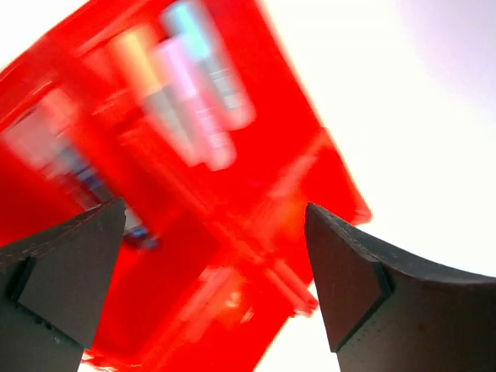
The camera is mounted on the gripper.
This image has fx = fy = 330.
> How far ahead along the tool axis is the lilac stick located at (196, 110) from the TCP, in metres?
approx. 0.136 metres
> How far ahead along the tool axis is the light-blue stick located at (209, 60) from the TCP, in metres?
approx. 0.169 metres
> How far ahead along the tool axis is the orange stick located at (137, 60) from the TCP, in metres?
approx. 0.134 metres
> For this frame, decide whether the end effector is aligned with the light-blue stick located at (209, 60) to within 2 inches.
yes
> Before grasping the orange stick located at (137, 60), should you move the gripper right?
no
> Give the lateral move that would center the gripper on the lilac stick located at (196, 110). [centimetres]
2.0 centimetres to the left
